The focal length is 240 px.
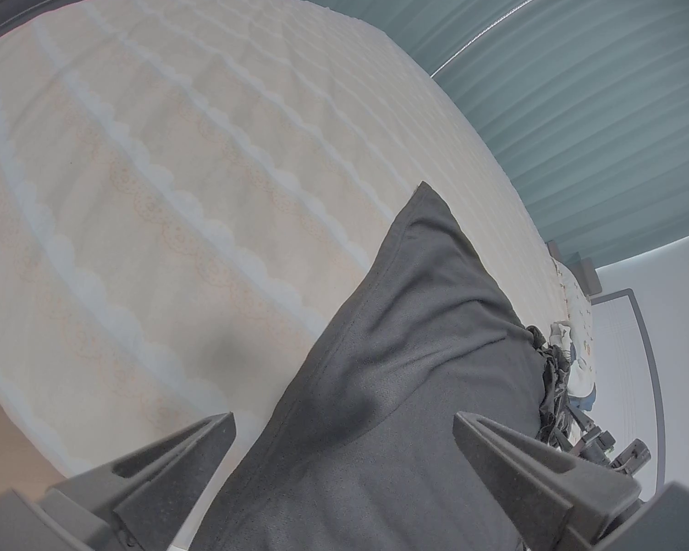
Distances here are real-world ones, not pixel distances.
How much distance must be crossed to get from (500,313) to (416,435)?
10.10 inches

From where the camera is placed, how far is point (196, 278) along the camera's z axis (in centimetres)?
12.1

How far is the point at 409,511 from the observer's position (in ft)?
0.43

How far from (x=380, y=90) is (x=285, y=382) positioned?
495 millimetres

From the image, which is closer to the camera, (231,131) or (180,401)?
(180,401)

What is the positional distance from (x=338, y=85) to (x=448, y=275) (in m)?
0.30

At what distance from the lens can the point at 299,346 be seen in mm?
141

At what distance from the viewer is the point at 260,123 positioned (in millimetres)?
189

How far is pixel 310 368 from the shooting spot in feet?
0.44

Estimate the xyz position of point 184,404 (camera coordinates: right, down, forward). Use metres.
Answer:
(-0.081, 0.063, 0.094)

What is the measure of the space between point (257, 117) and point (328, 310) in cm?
18.4

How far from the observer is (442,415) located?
18.8 cm

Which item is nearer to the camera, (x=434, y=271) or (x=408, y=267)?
(x=408, y=267)

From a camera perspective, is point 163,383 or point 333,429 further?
point 333,429

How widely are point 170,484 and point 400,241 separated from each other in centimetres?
23.5

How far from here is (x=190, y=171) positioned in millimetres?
139

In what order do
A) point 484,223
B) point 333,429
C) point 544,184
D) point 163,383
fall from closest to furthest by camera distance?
point 163,383
point 333,429
point 484,223
point 544,184

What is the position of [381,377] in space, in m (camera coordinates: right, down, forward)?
(0.027, 0.074, 0.161)

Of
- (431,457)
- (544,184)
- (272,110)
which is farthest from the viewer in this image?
(544,184)

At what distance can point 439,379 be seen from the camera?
202 millimetres

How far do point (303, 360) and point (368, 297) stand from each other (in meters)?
0.07

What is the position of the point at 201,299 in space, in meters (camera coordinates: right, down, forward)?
(-0.079, 0.012, 0.119)

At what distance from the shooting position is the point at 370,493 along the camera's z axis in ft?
0.40
